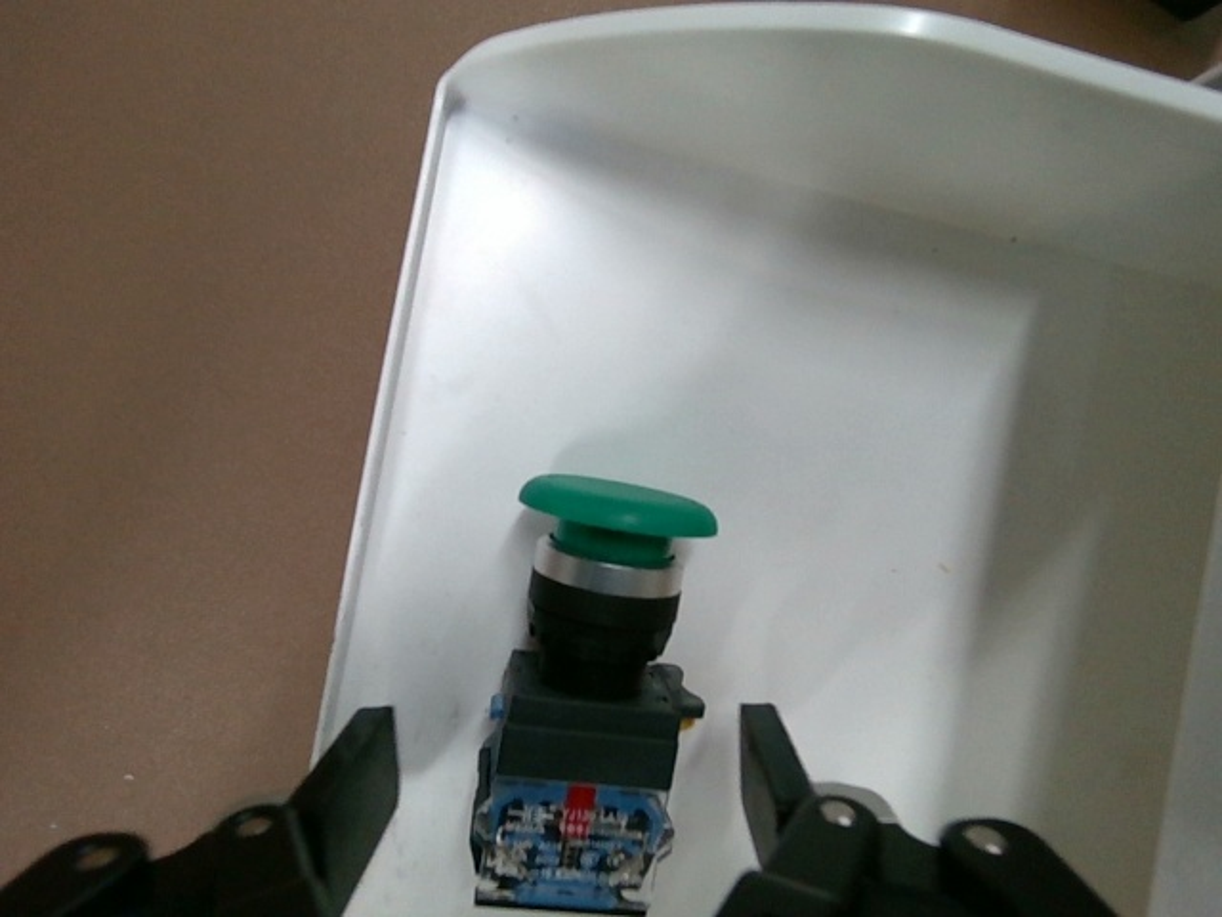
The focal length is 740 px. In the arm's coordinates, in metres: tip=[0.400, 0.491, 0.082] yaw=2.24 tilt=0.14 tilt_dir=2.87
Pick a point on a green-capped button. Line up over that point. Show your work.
Green-capped button: pixel (590, 648)
Spot straight below the gripper: (566, 730)
Error right in the image: about 0.003 m
Error up in the image: about 0.027 m
Image right, in the arm's axes = (cos(yaw), sin(yaw)) = (cos(2.24), sin(2.24)) = (-0.620, 0.784)
Image up, in the arm's axes = (-sin(yaw), cos(yaw)) = (-0.784, -0.620)
Move = error right * image right + error up * image up = 0.003 * (-0.620, 0.784) + 0.027 * (-0.784, -0.620) = (-0.023, -0.014) m
Target = tip + move = (0.400, 0.491) + (-0.023, -0.014) = (0.377, 0.477) m
Length of the move = sqrt((-0.023)^2 + (-0.014)^2) = 0.027 m
Lined up already (within 0.02 m)? 0.027 >= 0.02, so no
